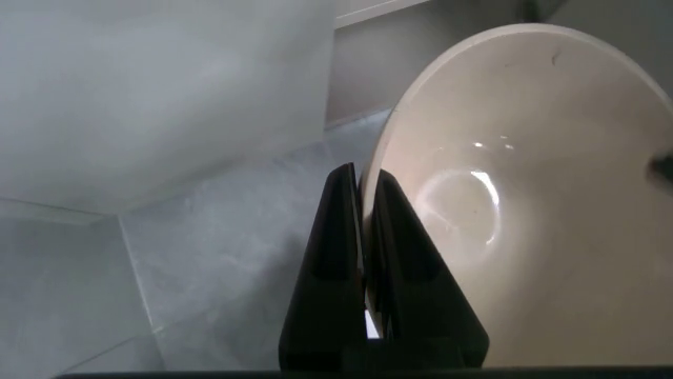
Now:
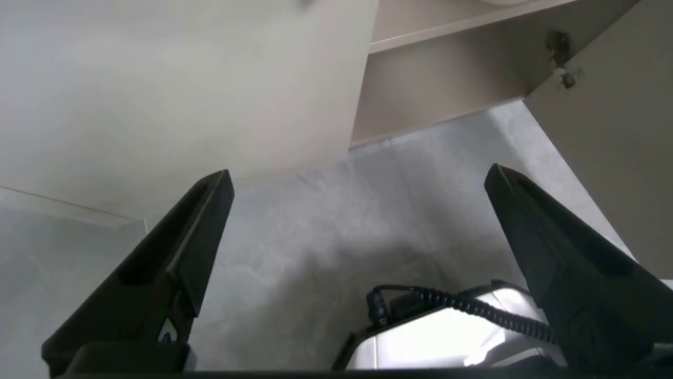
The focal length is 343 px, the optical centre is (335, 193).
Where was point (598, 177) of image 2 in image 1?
hidden
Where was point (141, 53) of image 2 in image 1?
[85, 36]
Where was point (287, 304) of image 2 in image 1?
[273, 289]
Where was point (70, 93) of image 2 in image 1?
[11, 83]
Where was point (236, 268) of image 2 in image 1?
[218, 258]
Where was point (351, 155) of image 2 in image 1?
[327, 136]
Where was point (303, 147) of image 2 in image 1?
[276, 131]
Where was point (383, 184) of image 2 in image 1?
[361, 164]
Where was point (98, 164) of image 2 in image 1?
[57, 160]
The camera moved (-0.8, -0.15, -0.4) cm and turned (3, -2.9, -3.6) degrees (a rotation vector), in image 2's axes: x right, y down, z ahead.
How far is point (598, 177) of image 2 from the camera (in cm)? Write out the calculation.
In image 1: hidden, so can't triangulate
Depth ≈ 59.7 cm
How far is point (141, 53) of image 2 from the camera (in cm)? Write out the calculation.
In image 1: (85, 36)
Lens distortion: small
With the camera's turn undone = (85, 36) rotated by (-3, 2.9, 3.6) degrees = (125, 48)
Disparity in x = 125 - 141 = -16 px
Pixels from centre = 125 - 335 = -210 px
Depth = (focal length × move right - pixels from centre × move ahead) / disparity = (343 × (-0.8) - (-210) × (-0.4)) / (-16) = (-274.4 - 84) / (-16) = -358.4 / (-16) = 22.4 cm
